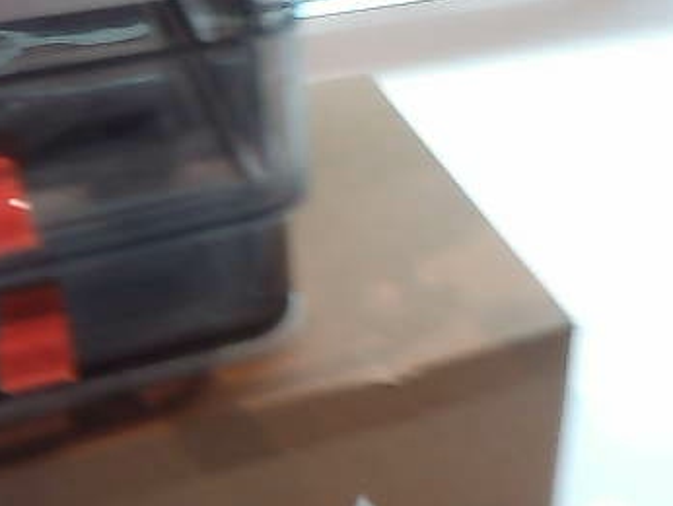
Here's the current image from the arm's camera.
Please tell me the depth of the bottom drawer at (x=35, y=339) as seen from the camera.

roughly 0.202 meters

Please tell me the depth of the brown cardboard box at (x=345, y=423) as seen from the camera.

roughly 0.244 meters

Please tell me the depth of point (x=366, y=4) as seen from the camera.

roughly 0.717 meters

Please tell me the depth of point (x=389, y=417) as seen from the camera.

roughly 0.247 meters

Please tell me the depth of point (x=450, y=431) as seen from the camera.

roughly 0.257 meters

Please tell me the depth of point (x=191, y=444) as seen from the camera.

roughly 0.233 meters

